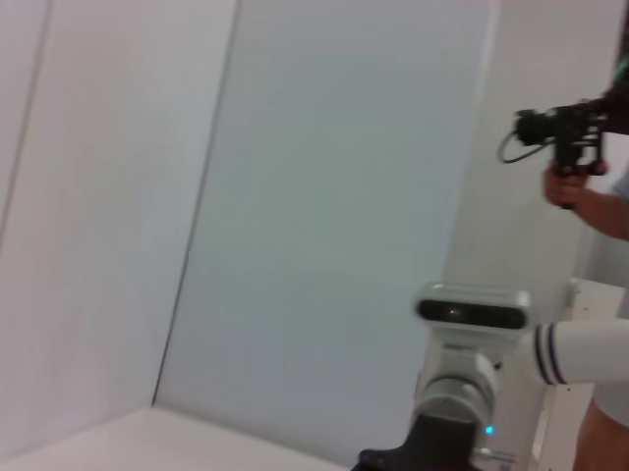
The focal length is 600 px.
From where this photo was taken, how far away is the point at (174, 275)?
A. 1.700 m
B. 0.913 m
B
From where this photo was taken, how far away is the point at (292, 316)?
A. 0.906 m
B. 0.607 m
A
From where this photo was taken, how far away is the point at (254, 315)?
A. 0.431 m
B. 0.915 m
B
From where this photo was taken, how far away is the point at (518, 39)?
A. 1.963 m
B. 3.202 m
A
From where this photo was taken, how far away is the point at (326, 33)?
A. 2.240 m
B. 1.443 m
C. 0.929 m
C
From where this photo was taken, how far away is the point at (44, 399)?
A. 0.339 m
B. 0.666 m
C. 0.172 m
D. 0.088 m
B
